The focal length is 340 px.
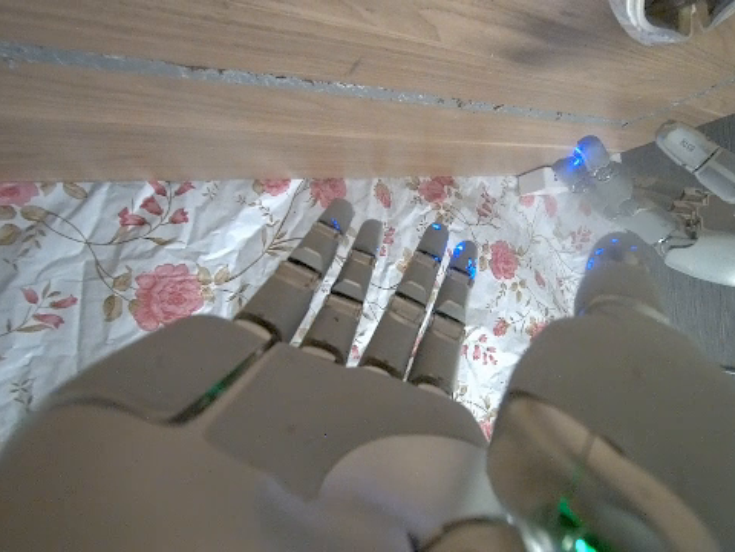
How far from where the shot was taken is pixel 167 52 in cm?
24.2

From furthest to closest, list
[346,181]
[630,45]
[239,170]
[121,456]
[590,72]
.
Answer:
[346,181]
[239,170]
[590,72]
[630,45]
[121,456]

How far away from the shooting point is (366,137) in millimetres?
424

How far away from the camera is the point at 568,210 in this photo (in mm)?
826

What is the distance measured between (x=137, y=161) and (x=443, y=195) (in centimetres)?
46.6

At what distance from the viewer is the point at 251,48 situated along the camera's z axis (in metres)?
0.245

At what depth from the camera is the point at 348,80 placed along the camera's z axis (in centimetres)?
29.6

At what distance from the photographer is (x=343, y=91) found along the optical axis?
1.021 ft

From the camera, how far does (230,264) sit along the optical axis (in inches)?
20.35

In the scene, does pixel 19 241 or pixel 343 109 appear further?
pixel 19 241

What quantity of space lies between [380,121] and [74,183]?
36.9 centimetres

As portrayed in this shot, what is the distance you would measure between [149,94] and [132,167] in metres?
0.170

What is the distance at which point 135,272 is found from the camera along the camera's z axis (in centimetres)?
46.8

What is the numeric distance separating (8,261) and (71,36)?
0.326 m

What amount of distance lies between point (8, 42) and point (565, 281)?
88.4 centimetres

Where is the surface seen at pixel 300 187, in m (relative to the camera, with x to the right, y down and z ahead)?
(-0.100, -0.126, 0.558)

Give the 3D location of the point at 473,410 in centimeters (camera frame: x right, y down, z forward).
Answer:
(20.3, 23.5, 62.2)

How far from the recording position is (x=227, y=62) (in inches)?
10.06

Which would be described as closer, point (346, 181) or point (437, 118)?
point (437, 118)

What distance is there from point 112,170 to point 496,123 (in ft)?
1.500

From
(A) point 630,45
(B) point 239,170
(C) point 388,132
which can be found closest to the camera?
(A) point 630,45

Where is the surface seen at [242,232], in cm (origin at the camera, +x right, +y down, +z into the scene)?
(-17.6, -5.7, 52.2)

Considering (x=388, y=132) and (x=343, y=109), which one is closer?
(x=343, y=109)
